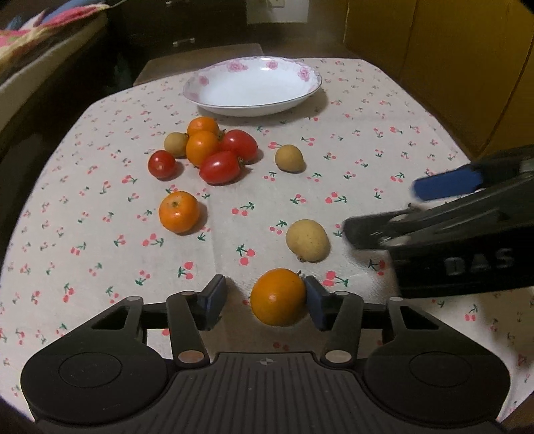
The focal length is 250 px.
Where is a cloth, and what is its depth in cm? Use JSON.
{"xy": [367, 110], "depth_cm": 29.9}
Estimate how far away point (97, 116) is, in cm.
33.1
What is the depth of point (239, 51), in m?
0.457
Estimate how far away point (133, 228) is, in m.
0.198
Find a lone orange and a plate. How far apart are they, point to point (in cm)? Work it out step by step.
Lone orange: pixel (178, 211), depth ~ 18.2 cm
Plate: pixel (200, 83), depth ~ 31.5 cm
Difference in the image plane ~ 19.9 cm
Depth difference = 31.5 - 18.2 = 13.3 cm
Total distance = sqrt(difference in the image plane**2 + depth difference**2) = sqrt(19.9**2 + 13.3**2) = 23.9 cm
